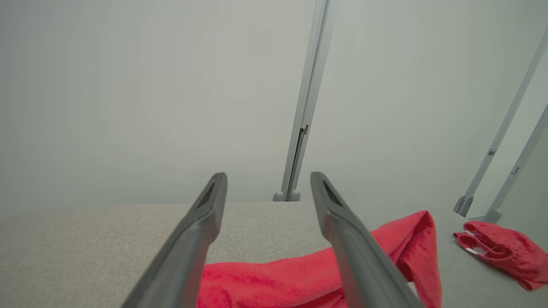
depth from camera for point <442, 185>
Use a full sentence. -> The image puts point <442, 185> at a depth of 1.041 m.
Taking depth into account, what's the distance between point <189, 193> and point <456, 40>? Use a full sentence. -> Between point <189, 193> and point <456, 40>, the distance is 1.119 m.
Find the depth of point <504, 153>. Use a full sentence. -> Judging by eye, point <504, 153> is 0.964 m from the camera.
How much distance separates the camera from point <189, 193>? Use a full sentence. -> In camera coordinates, point <189, 193> has a depth of 0.692 m.
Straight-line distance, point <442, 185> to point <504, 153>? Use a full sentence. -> From point <442, 185> to point <504, 153> it is 0.323 m.
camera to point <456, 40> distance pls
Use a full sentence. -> Point <456, 40> is at a depth of 0.766 m.
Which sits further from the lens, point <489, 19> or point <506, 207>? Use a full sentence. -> In this photo, of point <506, 207> and point <489, 19>, the more distant one is point <506, 207>.
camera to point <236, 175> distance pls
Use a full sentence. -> From where the picture was taken, point <236, 175> is about 0.719 m away.
